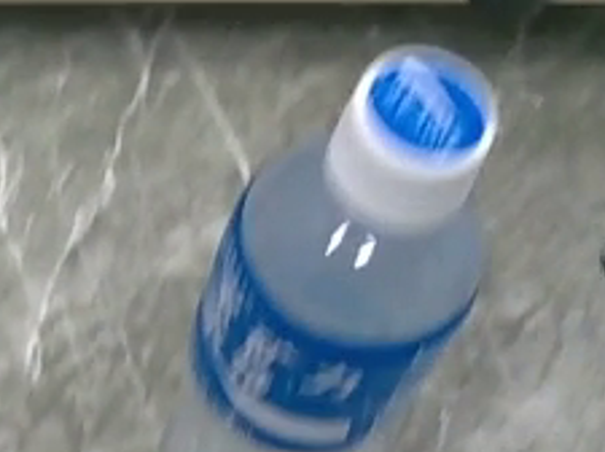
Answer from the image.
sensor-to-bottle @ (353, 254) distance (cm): 22.5
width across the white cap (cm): 2.8
